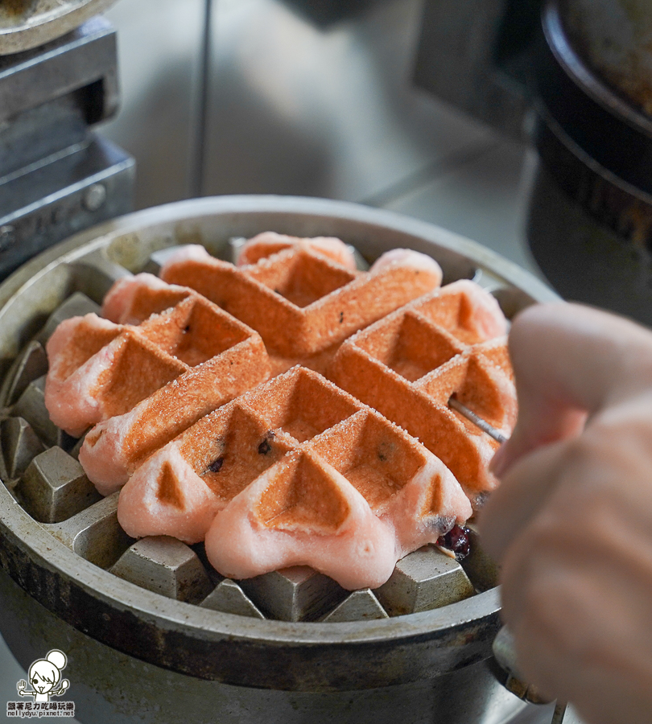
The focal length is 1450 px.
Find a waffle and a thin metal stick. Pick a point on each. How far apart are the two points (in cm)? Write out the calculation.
Waffle: pixel (296, 418), depth: about 48.2 cm
Thin metal stick: pixel (476, 420), depth: about 48.2 cm
Difference in the image plane: about 6.0 cm
Depth difference = 48.2 - 48.2 = 0.0 cm
Total distance = sqrt(difference in the image plane^2 + depth difference^2) = sqrt(6.0^2 + 0.0^2) = 6.0 cm
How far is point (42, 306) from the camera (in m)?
0.531
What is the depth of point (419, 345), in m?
0.503
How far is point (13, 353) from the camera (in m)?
0.518
